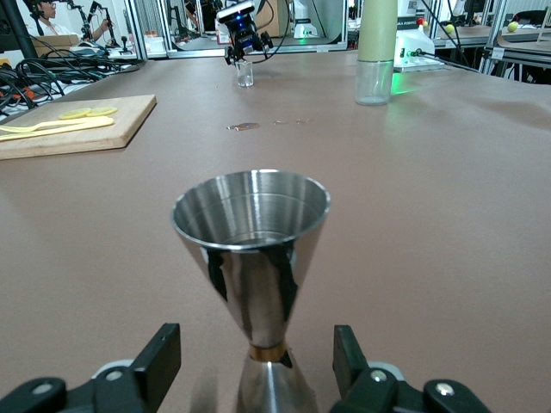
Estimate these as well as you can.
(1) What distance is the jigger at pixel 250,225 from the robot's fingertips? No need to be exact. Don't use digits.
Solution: seven centimetres
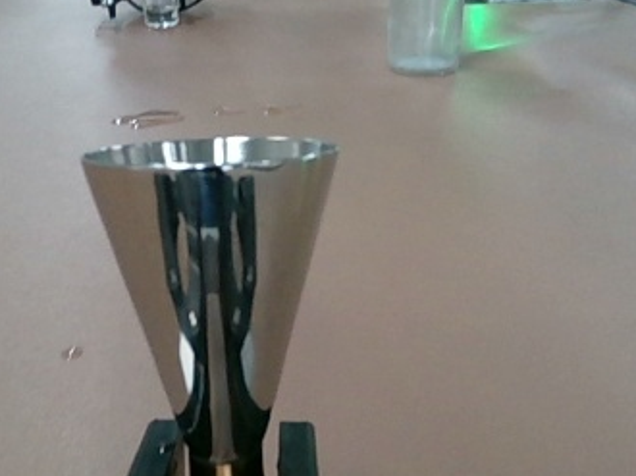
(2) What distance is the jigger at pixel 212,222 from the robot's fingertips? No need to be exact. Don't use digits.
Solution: seven centimetres
